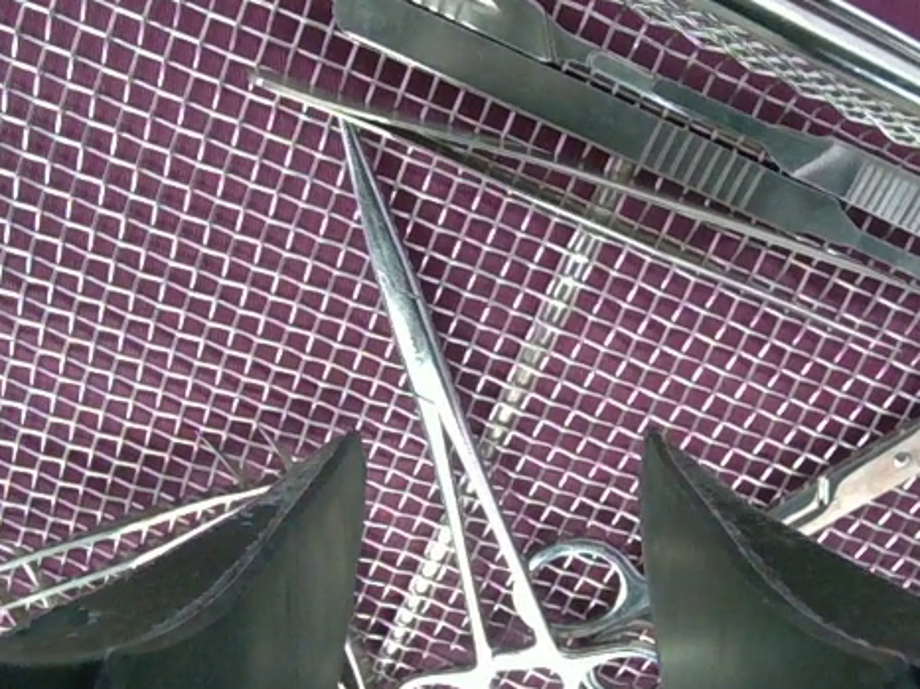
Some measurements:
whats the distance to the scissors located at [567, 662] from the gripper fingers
approx. 75mm
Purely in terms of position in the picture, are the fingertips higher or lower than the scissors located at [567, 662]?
higher
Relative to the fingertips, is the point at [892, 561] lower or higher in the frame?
lower
